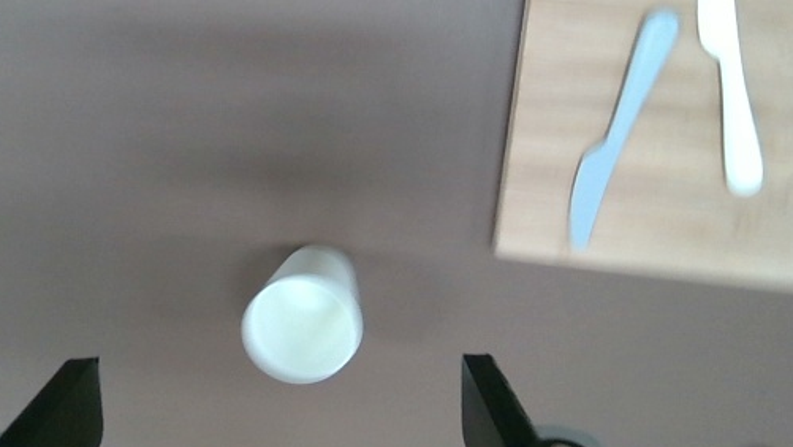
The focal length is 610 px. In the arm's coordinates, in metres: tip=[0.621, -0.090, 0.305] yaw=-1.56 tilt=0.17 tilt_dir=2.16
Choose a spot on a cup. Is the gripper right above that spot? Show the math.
Cup: pixel (292, 352)
Where the gripper would land: (360, 137)
Error right in the picture ≈ -0.042 m
Error up in the picture ≈ -0.136 m
Picture right, in the arm's axes = (cos(yaw), sin(yaw)) = (cos(-1.56), sin(-1.56)) = (0.011, -1.000)
Picture up, in the arm's axes = (-sin(yaw), cos(yaw)) = (1.000, 0.011)
Move = error right × picture right + error up × picture up = -0.042 × (0.011, -1.000) + (-0.136) × (1.000, 0.011) = (-0.136, 0.041) m
New position = tip + move = (0.621, -0.090) + (-0.136, 0.041) = (0.485, -0.049) m
Distance to move = √((-0.136)² + 0.041²) = 0.142 m
Lined up (within 0.02 m)? 0.142 ≥ 0.02, so no
